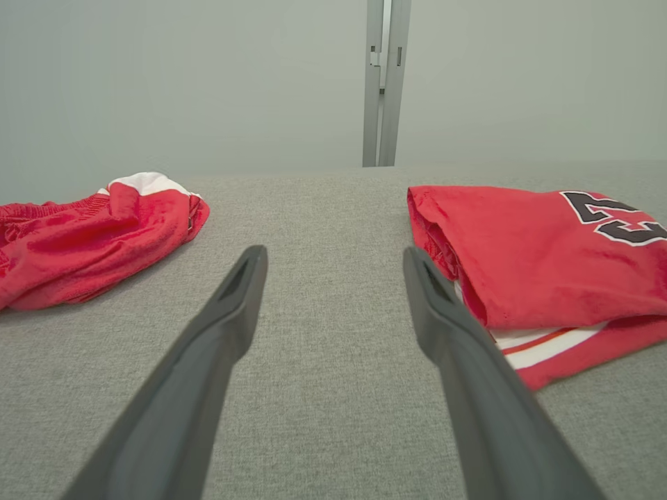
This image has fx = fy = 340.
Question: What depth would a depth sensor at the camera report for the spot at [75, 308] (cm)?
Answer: It's 25.7 cm away.

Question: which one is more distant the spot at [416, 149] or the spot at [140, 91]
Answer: The spot at [416, 149] is deeper.

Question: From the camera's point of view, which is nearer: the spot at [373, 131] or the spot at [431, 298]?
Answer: The nearer one is the spot at [431, 298].

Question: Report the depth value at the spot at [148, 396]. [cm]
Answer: It's 5.8 cm away.

